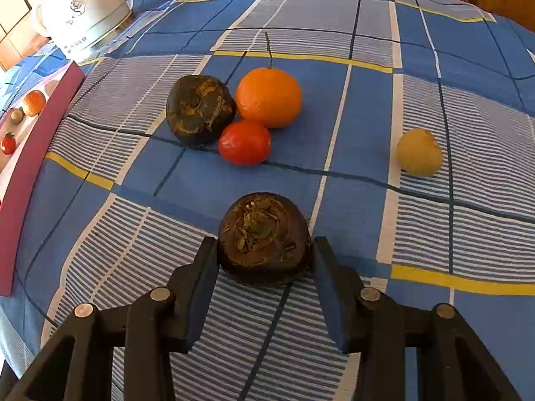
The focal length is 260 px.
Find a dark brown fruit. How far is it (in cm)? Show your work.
Location: (264, 239)
Edge pixels: (218, 233), (309, 237)
Apparent size = √((309 - 218)² + (237 - 233)²) = 91 px
Physical size ≈ 4.1 cm
Distance from the camera = focal length × physical size / apparent size = 260 × 4.1 / 91 = 11.7 cm
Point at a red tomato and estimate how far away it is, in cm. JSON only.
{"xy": [245, 143], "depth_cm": 14.6}
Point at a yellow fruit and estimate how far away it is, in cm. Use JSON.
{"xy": [419, 152], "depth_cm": 12.3}
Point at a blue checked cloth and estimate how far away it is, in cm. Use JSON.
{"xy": [484, 217], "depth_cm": 11.1}
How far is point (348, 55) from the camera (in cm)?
20.2
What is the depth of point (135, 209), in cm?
15.3
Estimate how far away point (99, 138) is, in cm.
19.9
